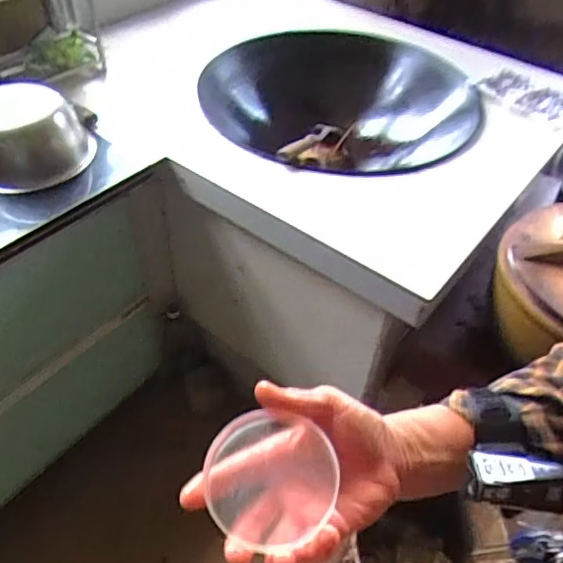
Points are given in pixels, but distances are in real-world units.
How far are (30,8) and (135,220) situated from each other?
1.739ft

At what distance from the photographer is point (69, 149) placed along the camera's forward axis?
97.6cm

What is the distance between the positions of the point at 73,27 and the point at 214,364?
2.813 ft

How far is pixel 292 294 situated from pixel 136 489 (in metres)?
0.664

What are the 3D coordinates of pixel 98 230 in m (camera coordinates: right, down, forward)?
(-0.341, -0.095, 1.006)

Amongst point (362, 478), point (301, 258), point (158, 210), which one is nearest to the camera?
point (362, 478)

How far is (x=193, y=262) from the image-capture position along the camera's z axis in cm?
112.6

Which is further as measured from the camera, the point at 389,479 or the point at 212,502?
the point at 389,479

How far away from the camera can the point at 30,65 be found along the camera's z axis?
118.2 centimetres

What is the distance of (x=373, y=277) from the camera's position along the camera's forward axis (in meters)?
0.829

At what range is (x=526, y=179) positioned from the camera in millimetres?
1288

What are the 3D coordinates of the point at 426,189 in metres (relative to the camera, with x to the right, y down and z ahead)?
(0.303, -0.193, 1.133)

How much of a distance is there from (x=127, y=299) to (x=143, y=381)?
292mm

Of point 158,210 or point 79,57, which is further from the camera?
point 79,57

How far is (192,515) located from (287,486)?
1.016 meters

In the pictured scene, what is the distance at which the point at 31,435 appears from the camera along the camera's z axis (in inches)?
49.14

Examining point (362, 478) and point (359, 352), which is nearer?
point (362, 478)

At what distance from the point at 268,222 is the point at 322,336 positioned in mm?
268

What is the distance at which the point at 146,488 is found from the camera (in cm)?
131.8

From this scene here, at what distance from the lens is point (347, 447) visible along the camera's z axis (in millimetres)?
380

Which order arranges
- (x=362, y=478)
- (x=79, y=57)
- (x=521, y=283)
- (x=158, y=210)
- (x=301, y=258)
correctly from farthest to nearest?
(x=79, y=57) → (x=158, y=210) → (x=301, y=258) → (x=521, y=283) → (x=362, y=478)

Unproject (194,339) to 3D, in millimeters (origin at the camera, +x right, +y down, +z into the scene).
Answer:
(-219, 146, 1368)

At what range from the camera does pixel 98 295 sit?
1.128 meters
